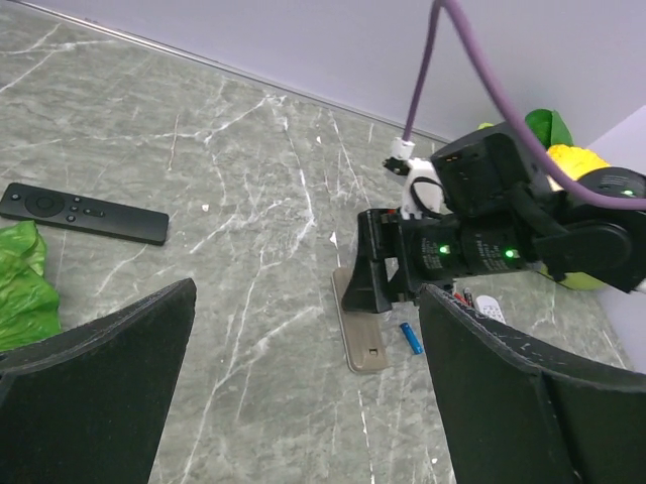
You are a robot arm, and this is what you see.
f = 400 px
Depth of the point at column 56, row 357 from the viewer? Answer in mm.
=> The estimated depth of the point at column 56, row 357 from the camera is 77 mm.
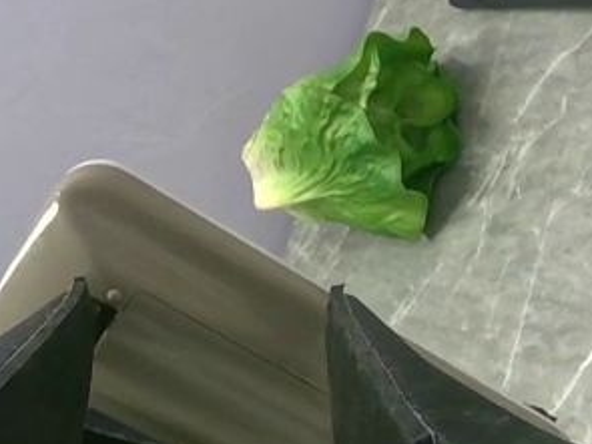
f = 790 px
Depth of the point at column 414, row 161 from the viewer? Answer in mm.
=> The estimated depth of the point at column 414, row 161 from the camera is 475 mm.
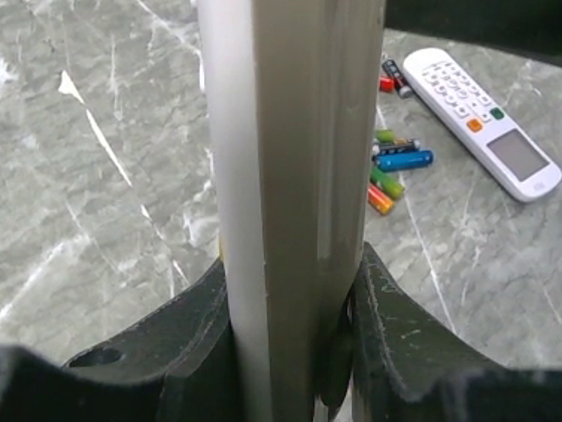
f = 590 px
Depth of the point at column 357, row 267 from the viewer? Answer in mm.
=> The estimated depth of the point at column 357, row 267 from the camera is 110 mm.
